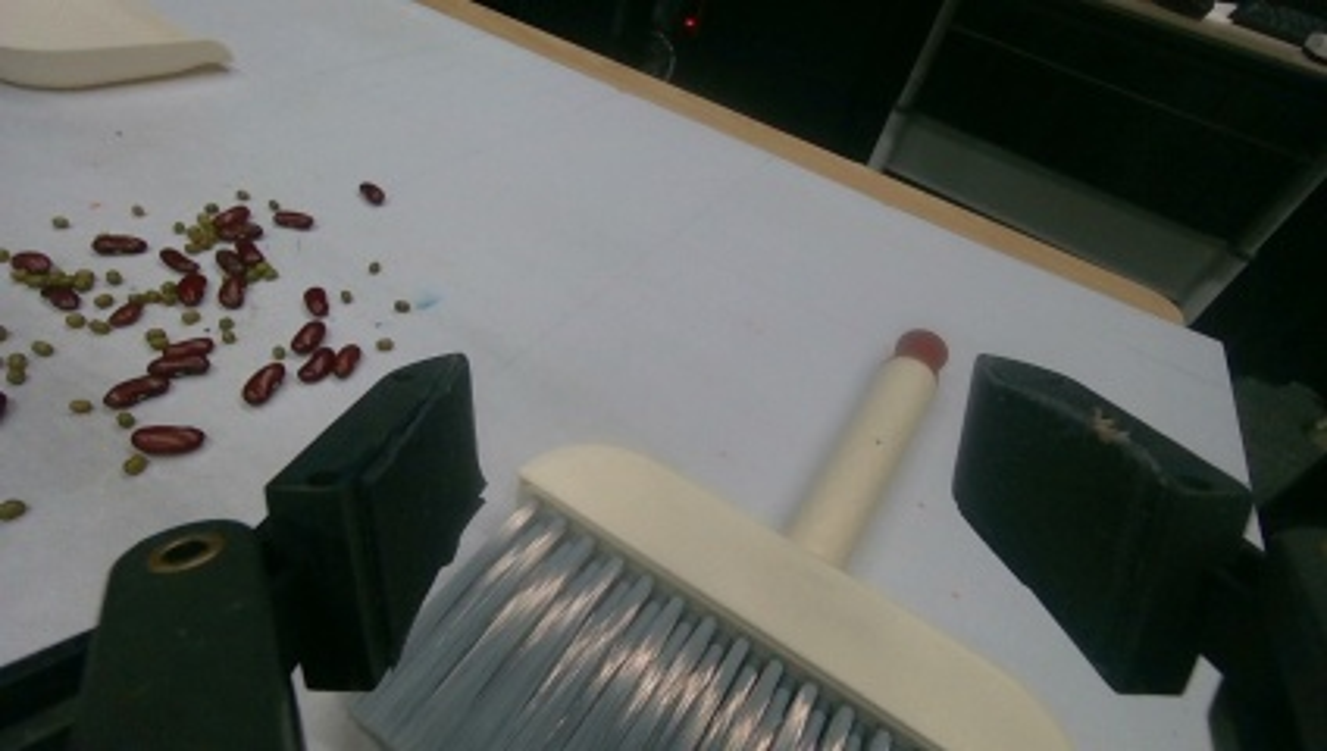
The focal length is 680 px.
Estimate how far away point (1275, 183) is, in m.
1.320
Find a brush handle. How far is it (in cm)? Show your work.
Pixel: (840, 505)
Edges: (850, 431), (899, 459)
Size in pixels = √((899 - 850)² + (459 - 431)²) = 56 px
True size ≈ 2.0 cm
Depth = focal length × true size / size in pixels = 680 × 2.0 / 56 = 24.3 cm
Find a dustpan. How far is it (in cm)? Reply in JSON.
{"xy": [95, 51], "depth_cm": 32.5}
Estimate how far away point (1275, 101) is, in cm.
124.6
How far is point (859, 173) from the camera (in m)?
0.506
